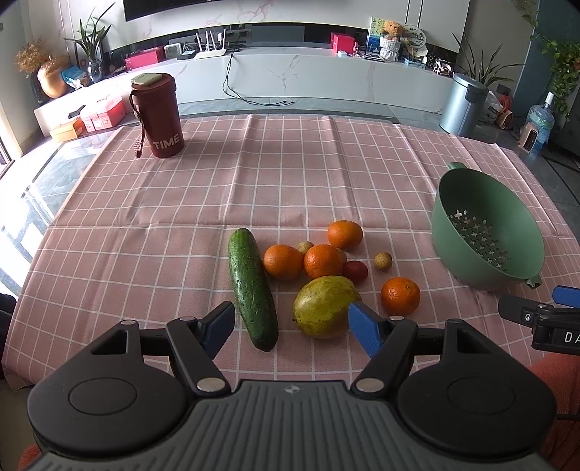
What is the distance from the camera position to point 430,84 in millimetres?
1429

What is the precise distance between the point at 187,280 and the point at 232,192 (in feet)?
0.520

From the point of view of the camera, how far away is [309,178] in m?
0.431

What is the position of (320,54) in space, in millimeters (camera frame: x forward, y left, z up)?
(1363, -182, 1154)

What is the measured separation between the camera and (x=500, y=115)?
5.160 ft

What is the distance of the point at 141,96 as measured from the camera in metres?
0.353

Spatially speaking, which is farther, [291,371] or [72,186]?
[72,186]

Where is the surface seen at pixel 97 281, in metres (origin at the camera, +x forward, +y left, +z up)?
(0.300, 0.267, -0.054)

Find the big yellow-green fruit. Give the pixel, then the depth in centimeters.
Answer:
(325, 306), 23.8 centimeters

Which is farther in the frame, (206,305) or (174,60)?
(174,60)

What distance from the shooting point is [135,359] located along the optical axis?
64 mm

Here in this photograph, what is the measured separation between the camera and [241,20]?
51.17 inches

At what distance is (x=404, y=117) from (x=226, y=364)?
1.726 m

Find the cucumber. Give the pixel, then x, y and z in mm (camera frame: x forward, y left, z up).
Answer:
(252, 292), at (268, 39, -51)

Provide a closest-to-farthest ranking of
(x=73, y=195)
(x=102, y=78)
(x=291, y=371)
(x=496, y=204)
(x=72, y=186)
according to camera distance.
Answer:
(x=291, y=371)
(x=496, y=204)
(x=73, y=195)
(x=72, y=186)
(x=102, y=78)

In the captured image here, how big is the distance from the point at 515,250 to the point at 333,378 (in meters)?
0.341

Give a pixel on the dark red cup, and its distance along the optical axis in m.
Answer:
(156, 115), 0.395 m

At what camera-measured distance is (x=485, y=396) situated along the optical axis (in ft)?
0.150

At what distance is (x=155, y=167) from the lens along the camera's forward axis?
44.9cm

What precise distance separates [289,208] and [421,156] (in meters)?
0.322
